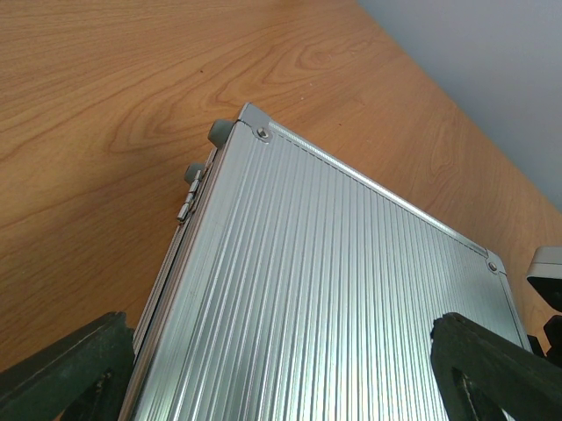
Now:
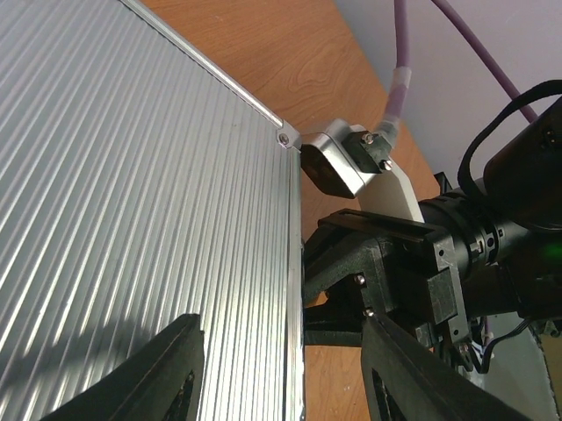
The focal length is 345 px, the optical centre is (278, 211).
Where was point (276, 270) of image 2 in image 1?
hidden
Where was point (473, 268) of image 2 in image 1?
out of view
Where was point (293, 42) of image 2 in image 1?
[418, 136]
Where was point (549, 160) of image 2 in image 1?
moved
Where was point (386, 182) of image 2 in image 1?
out of view
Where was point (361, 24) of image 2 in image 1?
[460, 91]
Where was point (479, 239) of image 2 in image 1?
out of view
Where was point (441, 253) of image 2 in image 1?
out of view
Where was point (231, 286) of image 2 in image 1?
hidden
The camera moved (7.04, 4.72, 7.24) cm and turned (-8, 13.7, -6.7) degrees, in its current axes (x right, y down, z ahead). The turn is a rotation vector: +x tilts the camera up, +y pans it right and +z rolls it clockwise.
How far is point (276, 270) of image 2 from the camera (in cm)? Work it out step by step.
In image 1: hidden, so can't triangulate
Depth by eye ≈ 14.1 cm
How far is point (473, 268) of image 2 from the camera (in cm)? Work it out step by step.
In image 1: out of view, so can't triangulate
Depth by eye ≈ 20.2 cm
